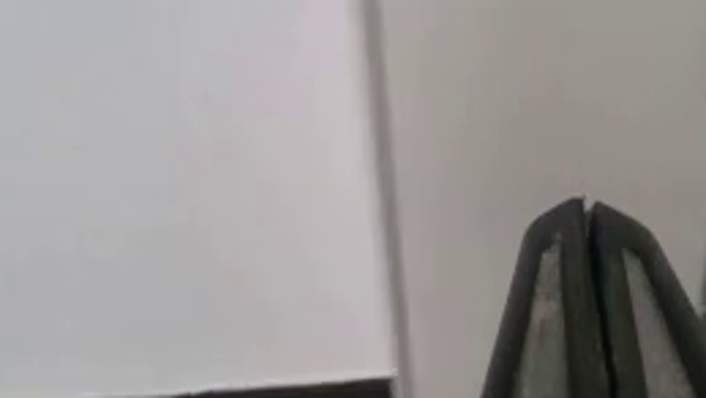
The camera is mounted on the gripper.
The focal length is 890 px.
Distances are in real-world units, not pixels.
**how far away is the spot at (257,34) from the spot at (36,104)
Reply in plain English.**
Close to 211 mm.

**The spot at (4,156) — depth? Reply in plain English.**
Looks like 904 mm.

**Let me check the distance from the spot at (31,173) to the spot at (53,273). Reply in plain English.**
I'd say 123 mm.

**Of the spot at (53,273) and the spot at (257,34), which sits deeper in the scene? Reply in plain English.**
The spot at (53,273) is more distant.

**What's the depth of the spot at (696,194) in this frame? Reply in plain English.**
Looks like 598 mm.

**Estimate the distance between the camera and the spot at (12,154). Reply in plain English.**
902 mm from the camera.

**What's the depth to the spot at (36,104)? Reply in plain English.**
The spot at (36,104) sits about 871 mm away.

